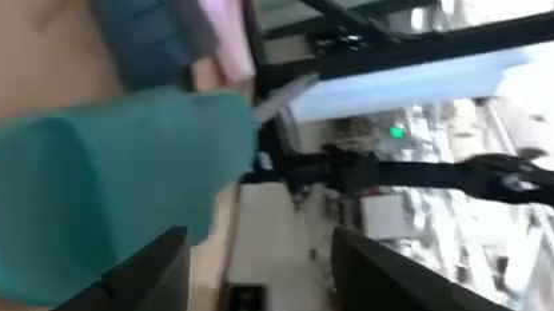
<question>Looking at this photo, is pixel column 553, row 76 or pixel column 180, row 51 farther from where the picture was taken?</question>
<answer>pixel column 553, row 76</answer>
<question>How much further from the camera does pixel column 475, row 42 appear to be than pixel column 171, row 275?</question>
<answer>roughly 56.6 cm</answer>
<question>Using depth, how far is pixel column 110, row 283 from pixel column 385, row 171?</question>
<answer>roughly 79.3 cm</answer>
